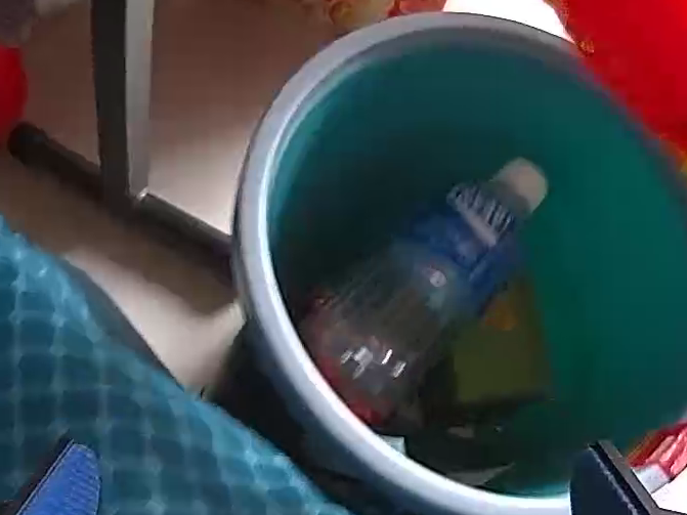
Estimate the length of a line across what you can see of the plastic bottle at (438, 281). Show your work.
Physical size ~ 5.8 cm
Endpoints: (399, 235), (471, 320)
Size in pixels = sqrt((471 - 399)**2 + (320 - 235)**2) = 111 px
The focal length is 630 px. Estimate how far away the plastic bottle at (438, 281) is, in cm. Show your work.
Distance = focal length * physical size / size in pixels = 630 * 5.8 / 111 = 32.9 cm
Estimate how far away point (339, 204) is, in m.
0.35
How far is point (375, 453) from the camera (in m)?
0.20
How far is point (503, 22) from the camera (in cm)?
28.4
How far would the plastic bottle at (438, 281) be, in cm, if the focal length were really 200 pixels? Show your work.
Distance = focal length * physical size / size in pixels = 200 * 5.8 / 111 = 10.5 cm
